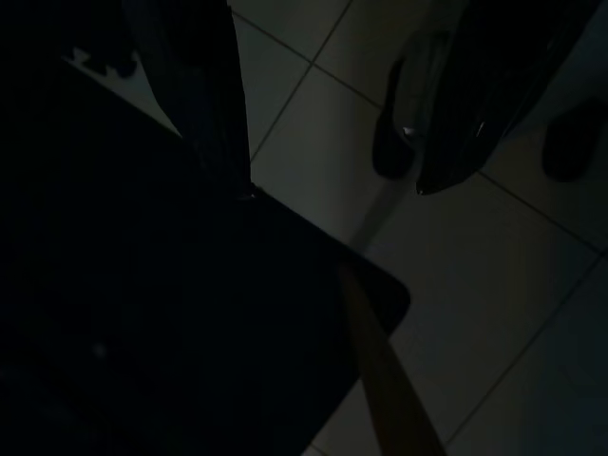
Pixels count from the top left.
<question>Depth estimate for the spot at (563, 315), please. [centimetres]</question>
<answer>Approximately 64 cm.</answer>
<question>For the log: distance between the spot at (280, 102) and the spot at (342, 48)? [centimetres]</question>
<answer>Approximately 14 cm.</answer>
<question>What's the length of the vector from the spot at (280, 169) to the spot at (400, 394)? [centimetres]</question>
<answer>Approximately 44 cm.</answer>
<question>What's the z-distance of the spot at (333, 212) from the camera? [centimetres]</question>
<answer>Approximately 67 cm.</answer>
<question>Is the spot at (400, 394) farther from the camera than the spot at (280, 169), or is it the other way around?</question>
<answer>The spot at (280, 169).</answer>
